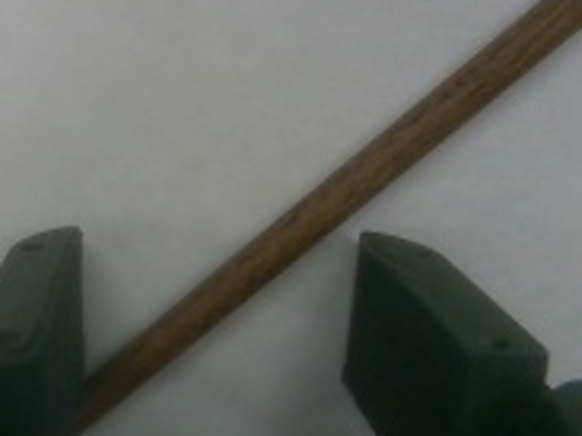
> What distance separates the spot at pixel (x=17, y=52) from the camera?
roughly 10.1 cm
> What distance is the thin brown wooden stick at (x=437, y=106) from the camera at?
roughly 11.2 cm
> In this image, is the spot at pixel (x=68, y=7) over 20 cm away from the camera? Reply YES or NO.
NO
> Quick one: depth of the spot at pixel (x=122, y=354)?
roughly 10.4 cm
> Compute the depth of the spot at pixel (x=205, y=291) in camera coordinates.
roughly 10.6 cm
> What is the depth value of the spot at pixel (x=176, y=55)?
roughly 10.6 cm
